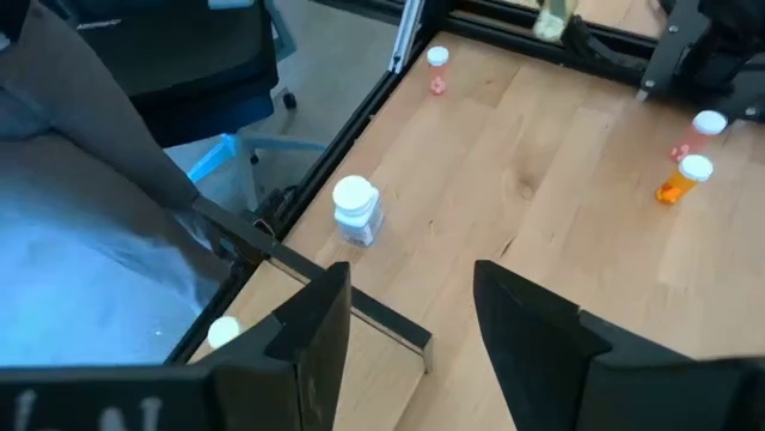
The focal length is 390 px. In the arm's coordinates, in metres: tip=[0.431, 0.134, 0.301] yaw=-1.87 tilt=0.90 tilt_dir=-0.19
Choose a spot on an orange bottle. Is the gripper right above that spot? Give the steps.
Orange bottle: pixel (684, 180)
Going straight down, the gripper lands at: (433, 391)
Gap right in the image ~ 0.266 m
Gap up in the image ~ 0.188 m
Image right, in the arm's axes = (cos(yaw), sin(yaw)) = (cos(-1.87), sin(-1.87)) = (-0.295, -0.956)
Image up, in the arm's axes = (-sin(yaw), cos(yaw)) = (0.956, -0.295)
Move = gap right * image right + gap up * image up = 0.266 * (-0.295, -0.956) + 0.188 * (0.956, -0.295) = (0.101, -0.310) m
New position = tip + move = (0.431, 0.134) + (0.101, -0.310) = (0.532, -0.176) m
Distance to move = sqrt(0.101**2 + (-0.310)**2) = 0.326 m
Lined up (within 0.02 m)? 0.326 >= 0.02, so no
